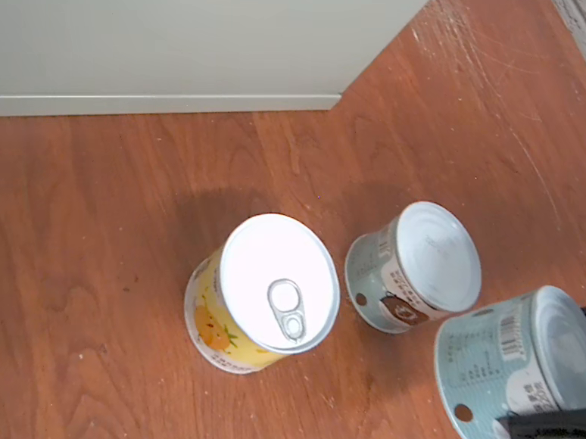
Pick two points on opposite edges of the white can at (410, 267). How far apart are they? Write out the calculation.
Real span ≈ 6.8 cm
Edges: (394, 218), (428, 320)
Span in pixels = sqrt((428 - 394)^2 + (320 - 218)^2) = 108 px
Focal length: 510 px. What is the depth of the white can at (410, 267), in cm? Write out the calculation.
Distance from the camera = focal length * real span / span in pixels = 510 * 6.8 / 108 = 32.1 cm
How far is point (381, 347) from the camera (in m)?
0.38
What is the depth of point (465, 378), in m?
0.28
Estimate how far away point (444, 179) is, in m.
0.49
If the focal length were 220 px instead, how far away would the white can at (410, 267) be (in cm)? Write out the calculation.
Distance from the camera = focal length * real span / span in pixels = 220 * 6.8 / 108 = 13.9 cm
